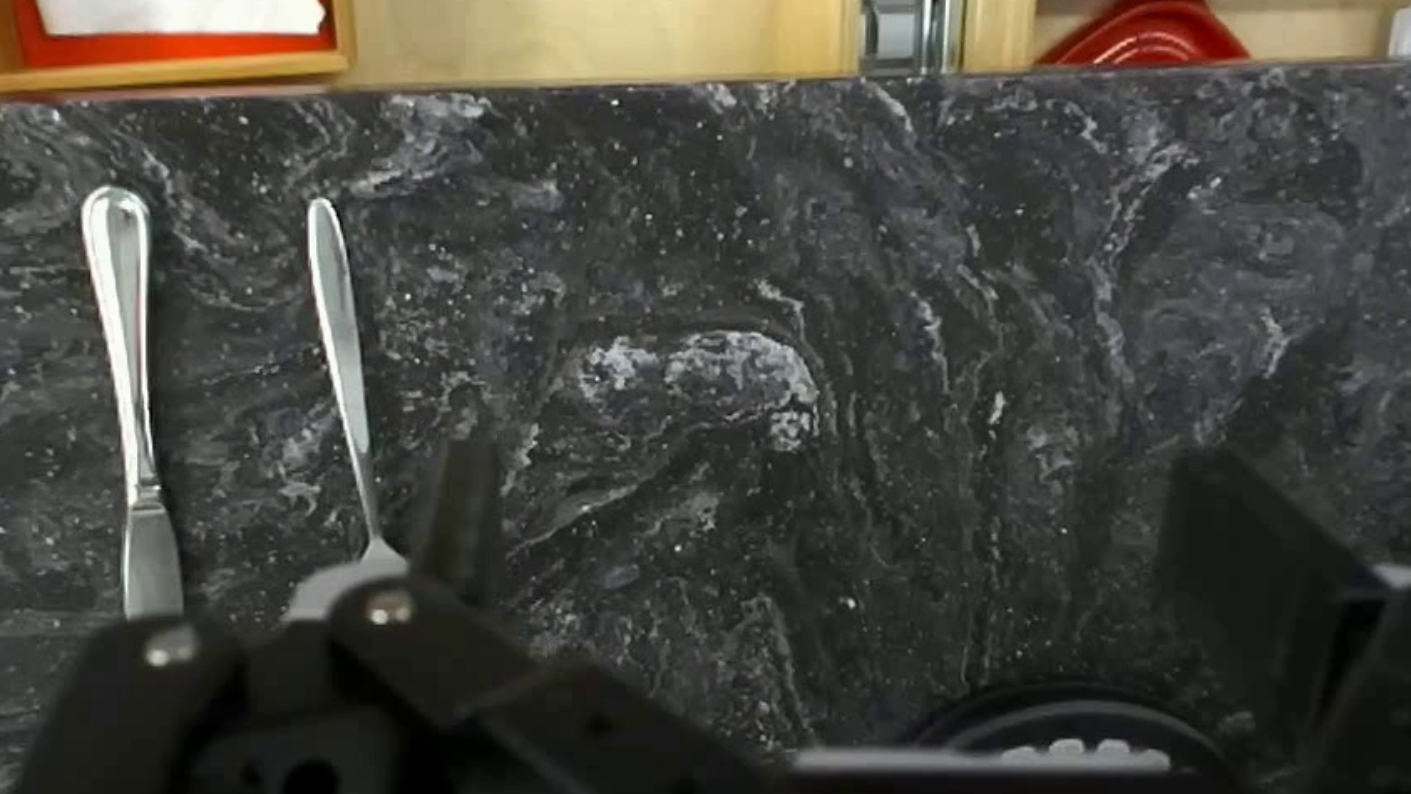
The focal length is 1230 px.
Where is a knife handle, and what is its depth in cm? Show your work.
Pixel: (111, 215)
Opposite edges: (111, 186), (142, 496)
Apparent size = sqrt((142 - 111)^2 + (496 - 186)^2) = 312 px
Actual size: about 11.0 cm
Depth = focal length * actual size / apparent size = 1230 * 11.0 / 312 = 43.4 cm
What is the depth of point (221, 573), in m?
0.455
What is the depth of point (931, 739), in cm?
51.7
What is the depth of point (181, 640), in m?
0.107
